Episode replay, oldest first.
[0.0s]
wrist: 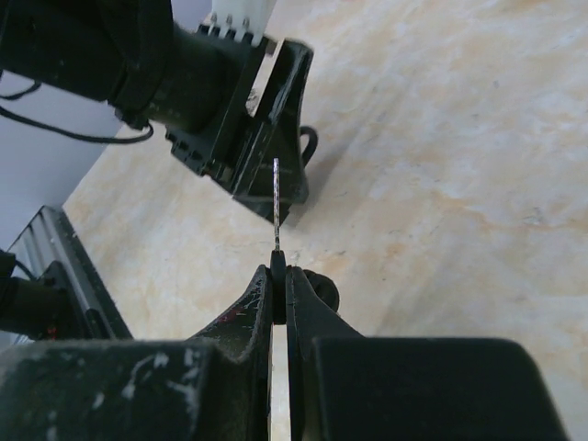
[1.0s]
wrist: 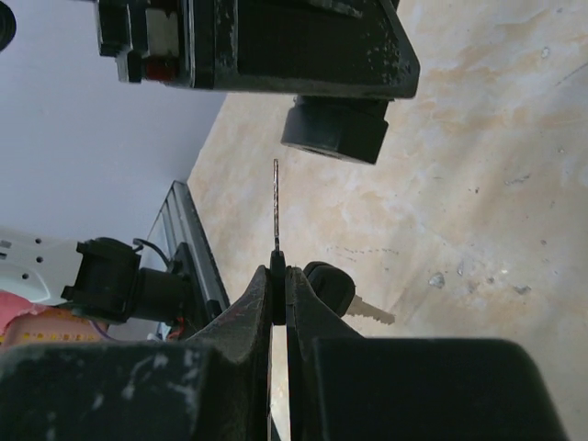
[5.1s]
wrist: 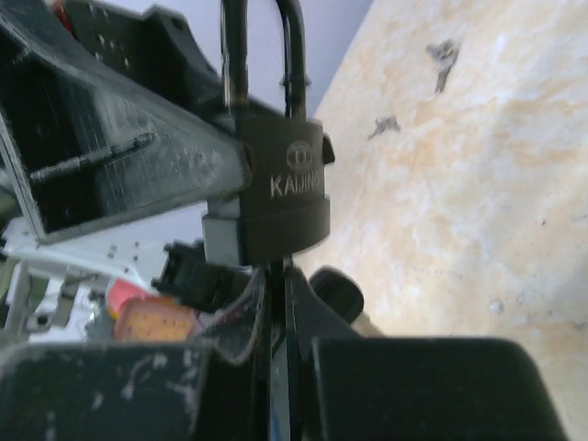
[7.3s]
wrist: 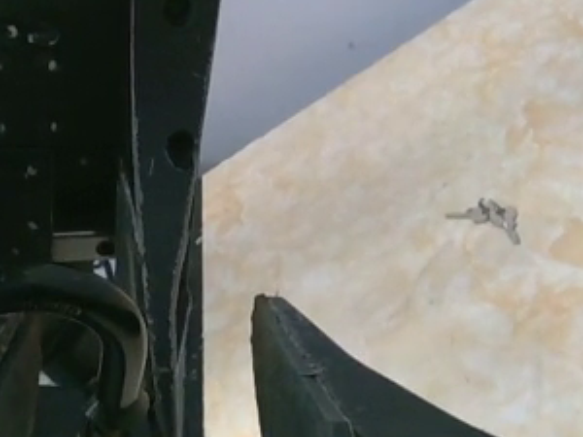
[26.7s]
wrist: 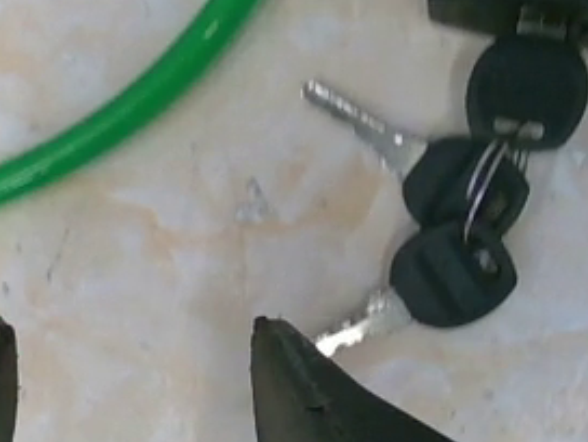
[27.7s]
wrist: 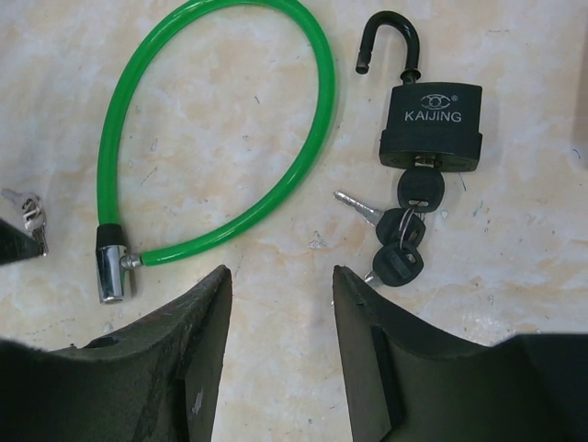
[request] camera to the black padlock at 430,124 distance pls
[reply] Roughly 0.21 m.
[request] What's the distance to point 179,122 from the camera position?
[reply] Roughly 0.29 m.
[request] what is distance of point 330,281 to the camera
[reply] Roughly 0.23 m.
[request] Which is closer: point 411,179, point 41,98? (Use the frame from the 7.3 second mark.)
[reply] Point 41,98.
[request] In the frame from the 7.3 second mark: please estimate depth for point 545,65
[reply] Roughly 0.56 m.
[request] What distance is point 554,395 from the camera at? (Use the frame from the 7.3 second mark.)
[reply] Roughly 0.37 m.
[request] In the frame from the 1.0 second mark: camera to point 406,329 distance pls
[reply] Roughly 0.20 m.
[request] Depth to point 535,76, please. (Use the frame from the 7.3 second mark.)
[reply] Roughly 0.55 m.
